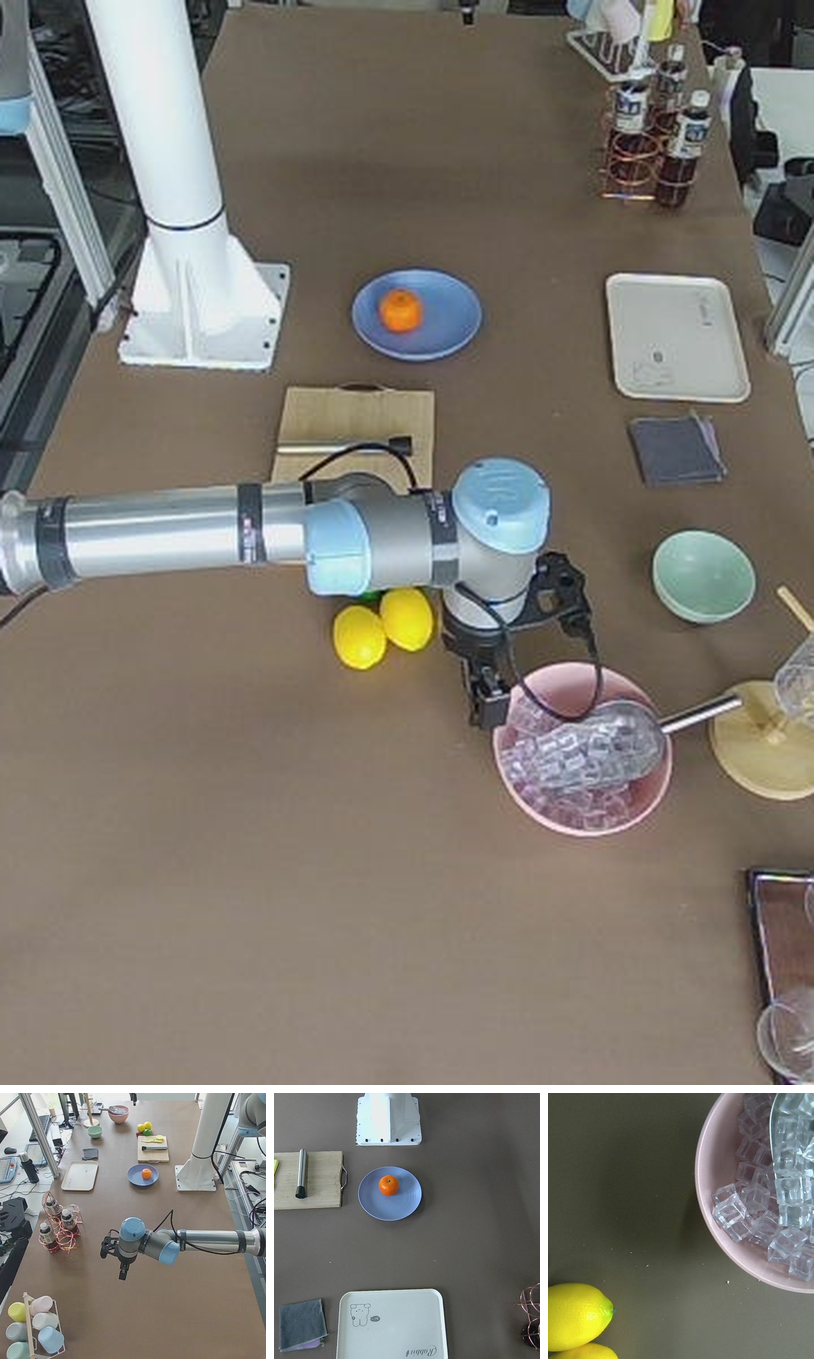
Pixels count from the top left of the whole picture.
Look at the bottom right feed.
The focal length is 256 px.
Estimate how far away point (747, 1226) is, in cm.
25.3
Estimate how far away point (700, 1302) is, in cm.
31.9
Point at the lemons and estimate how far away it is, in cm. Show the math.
Location: (574, 1315)
Opposite edges: (577, 1283), (577, 1347)
Size in the image = 1347 - 1283 = 64 px
Actual size ≈ 6.5 cm
Distance from the camera = focal length · actual size / size in the image = 256 · 6.5 / 64 = 26.0 cm
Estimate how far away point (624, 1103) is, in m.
0.297
